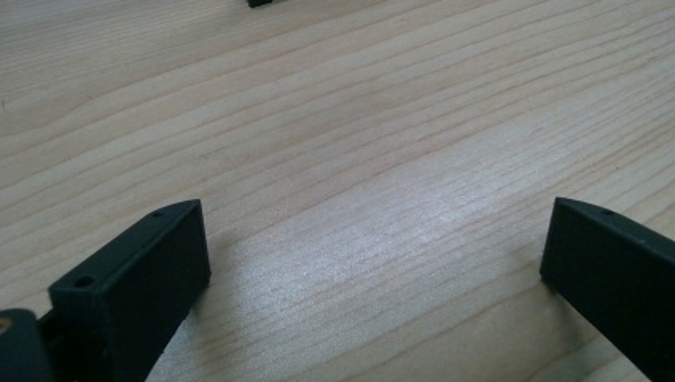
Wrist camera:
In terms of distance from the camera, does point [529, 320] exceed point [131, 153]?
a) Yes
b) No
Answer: b
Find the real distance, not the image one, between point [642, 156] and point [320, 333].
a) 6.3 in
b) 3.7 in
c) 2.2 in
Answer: a
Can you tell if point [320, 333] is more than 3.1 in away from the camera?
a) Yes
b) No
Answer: a
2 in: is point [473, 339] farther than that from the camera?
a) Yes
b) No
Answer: a
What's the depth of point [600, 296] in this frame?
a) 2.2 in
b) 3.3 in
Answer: b
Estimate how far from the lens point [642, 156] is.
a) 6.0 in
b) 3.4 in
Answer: a
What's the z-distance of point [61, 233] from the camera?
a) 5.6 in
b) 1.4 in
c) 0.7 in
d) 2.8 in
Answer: a
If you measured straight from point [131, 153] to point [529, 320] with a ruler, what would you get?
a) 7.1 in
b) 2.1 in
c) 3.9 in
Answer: a
